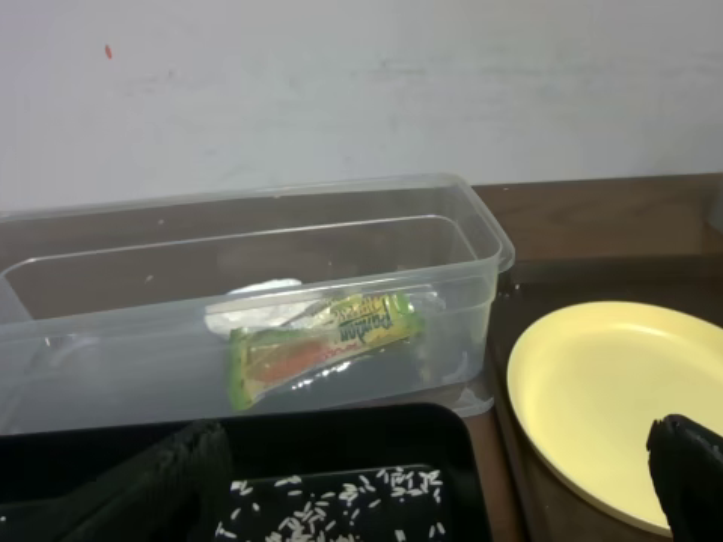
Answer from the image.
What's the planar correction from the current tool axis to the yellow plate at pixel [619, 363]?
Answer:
Shift 13.0 cm to the right and 13.9 cm down.
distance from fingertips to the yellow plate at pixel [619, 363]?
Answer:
Distance is 28.5 cm.
